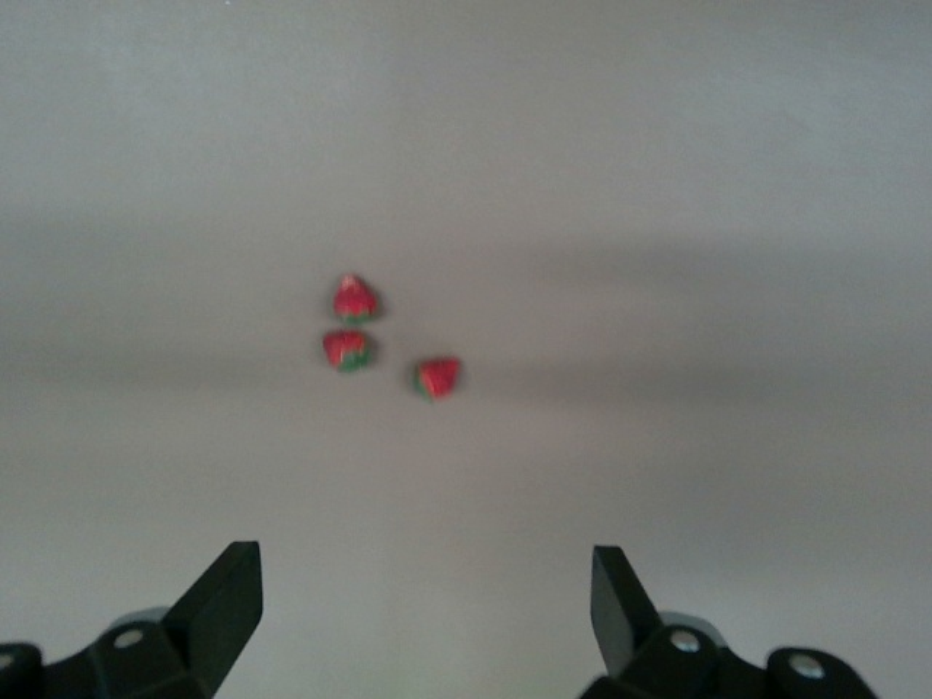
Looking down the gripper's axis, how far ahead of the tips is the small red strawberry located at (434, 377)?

The small red strawberry located at (434, 377): 272 millimeters.

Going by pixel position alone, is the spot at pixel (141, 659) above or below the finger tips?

The spot at pixel (141, 659) appears below the finger tips in the picture.

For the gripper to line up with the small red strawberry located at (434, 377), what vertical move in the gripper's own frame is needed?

You need 8 millimeters up.

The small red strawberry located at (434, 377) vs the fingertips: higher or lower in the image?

The small red strawberry located at (434, 377) is higher in the image.

